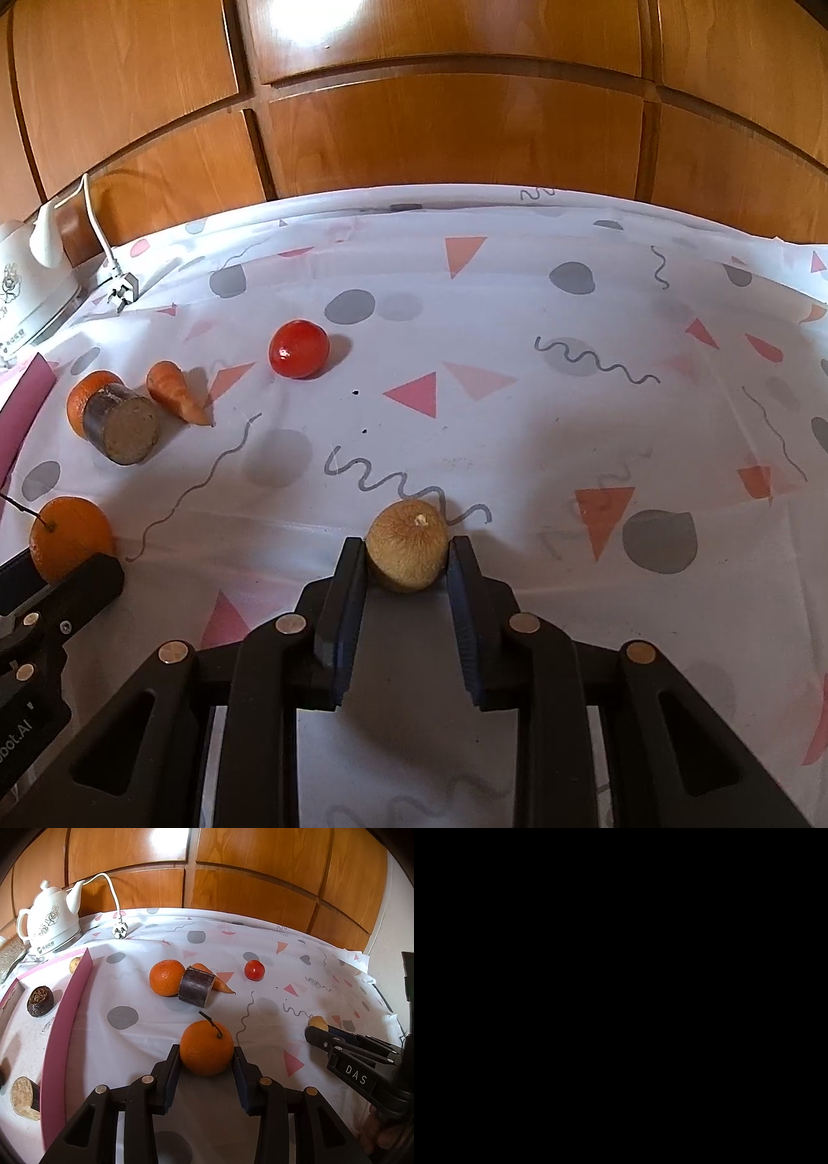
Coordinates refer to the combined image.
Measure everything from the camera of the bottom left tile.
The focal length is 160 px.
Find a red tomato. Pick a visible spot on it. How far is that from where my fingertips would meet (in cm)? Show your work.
Where the fingertips would meet: at (205, 1049), depth: about 13.1 cm
Red tomato: at (254, 969), depth: about 20.0 cm
Forward = object depth - fingertip depth = 20.0 - 13.1 = 6.9 cm
Right of the fingertips: about 6.5 cm
Down from the fingertips: about -8.5 cm
Straight-line distance = sqrt(forward^2 + right^2 + down^2) = sqrt(6.9^2 + 6.5^2 + (-8.5)^2) = 12.7 cm
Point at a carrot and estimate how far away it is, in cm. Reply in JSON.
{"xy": [220, 982], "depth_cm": 17.9}
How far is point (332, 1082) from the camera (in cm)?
11.1
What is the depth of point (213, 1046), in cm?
9.8
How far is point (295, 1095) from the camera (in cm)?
6.5
